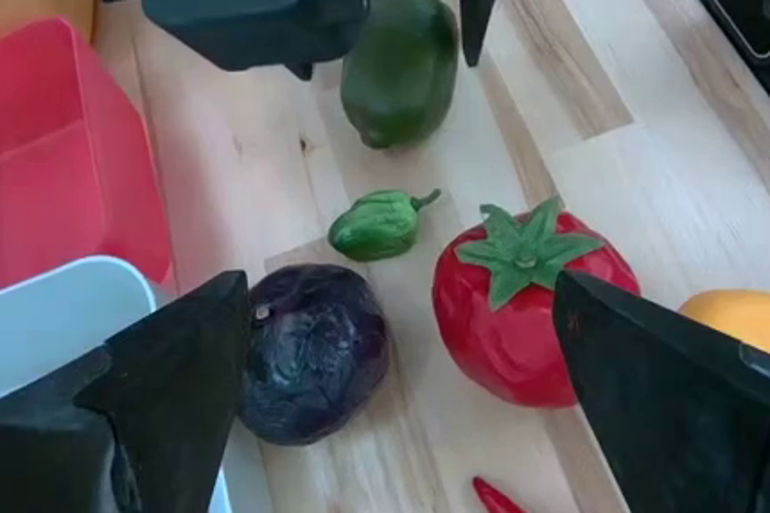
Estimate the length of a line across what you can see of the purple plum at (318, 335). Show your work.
Physical size ≈ 6.2 cm
Opposite edges: (307, 443), (326, 264)
Size in pixels = sqrt((326 - 307)^2 + (443 - 264)^2) = 180 px
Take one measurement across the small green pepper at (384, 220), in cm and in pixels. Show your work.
Physical size ≈ 2.9 cm
Opposite edges: (384, 191), (384, 259)
Size in pixels = 259 - 191 = 68 px
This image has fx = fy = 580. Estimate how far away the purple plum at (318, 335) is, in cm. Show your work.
Depth = focal length * physical size / size in pixels = 580 * 6.2 / 180 = 20.0 cm
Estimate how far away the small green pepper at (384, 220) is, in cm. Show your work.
Depth = focal length * physical size / size in pixels = 580 * 2.9 / 68 = 24.7 cm
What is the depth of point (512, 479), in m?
0.215
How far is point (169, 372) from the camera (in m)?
0.071
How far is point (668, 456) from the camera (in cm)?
7.5
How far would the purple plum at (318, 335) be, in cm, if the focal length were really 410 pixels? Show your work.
Depth = focal length * physical size / size in pixels = 410 * 6.2 / 180 = 14.1 cm
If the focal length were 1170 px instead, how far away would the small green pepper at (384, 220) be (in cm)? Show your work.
Depth = focal length * physical size / size in pixels = 1170 * 2.9 / 68 = 49.9 cm
